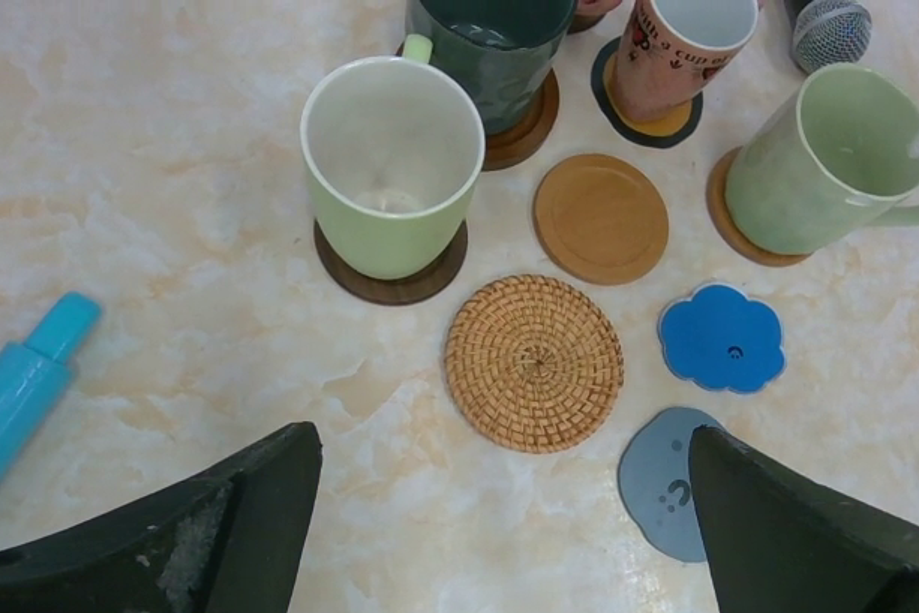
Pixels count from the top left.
my fingertips and the grey-blue coaster seen at (654, 486), less than 0.2m apart? Write 1 for yes and 0 for no. -> 0
Is the woven coaster seen at (534, 370) at a distance of less than 0.1m from the tips of the gripper fingers? Write 1 for yes and 0 for no. -> 0
Are the gripper fingertips closer than 0.6m to the dark green cup seen at (495, 36)? Write 1 for yes and 0 for no. -> 1
which way to nudge the arm for the pale green cup seen at (835, 146), left or right -> Right
Quick check: fingertips to the pale green cup seen at (835, 146), along the approach axis, how far? In m, please. -> 0.29m
